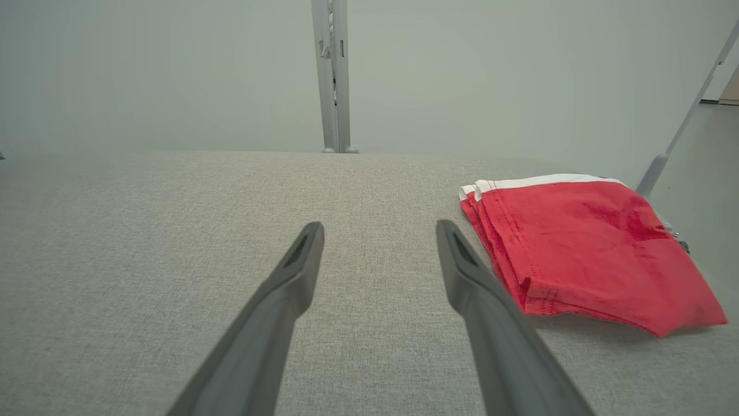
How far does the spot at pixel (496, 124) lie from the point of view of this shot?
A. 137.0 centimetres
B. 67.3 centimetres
B
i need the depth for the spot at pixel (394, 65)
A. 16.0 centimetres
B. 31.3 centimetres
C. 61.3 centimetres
C
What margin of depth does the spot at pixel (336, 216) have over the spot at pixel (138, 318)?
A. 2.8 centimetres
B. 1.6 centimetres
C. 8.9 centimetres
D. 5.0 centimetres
C
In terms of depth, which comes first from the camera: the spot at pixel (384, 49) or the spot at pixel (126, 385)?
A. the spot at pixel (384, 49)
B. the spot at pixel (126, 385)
B
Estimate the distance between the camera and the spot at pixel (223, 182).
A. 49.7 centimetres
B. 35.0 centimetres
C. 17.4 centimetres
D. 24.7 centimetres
B
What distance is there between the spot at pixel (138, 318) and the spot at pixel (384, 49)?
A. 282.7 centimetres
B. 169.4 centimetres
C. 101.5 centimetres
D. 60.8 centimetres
D
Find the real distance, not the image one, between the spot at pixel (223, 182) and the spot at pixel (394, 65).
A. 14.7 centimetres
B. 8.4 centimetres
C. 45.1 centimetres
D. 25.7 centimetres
C
